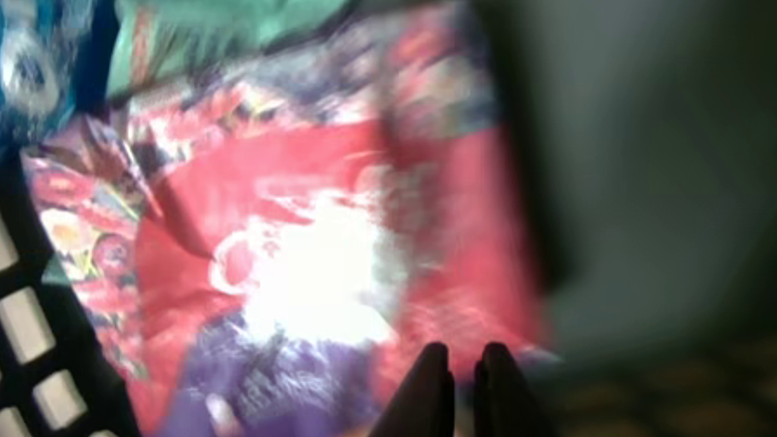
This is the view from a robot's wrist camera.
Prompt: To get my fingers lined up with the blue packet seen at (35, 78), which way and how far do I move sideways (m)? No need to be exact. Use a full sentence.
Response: The lateral shift required before the jaws line up with the blue packet seen at (35, 78) is 0.14 meters to the left.

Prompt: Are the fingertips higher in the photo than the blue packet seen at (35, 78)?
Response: No.

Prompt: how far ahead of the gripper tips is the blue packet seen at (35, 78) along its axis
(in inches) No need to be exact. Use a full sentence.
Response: Along the gripper's pointing direction, the blue packet seen at (35, 78) lies ahead of the fingertips by 4 inches.

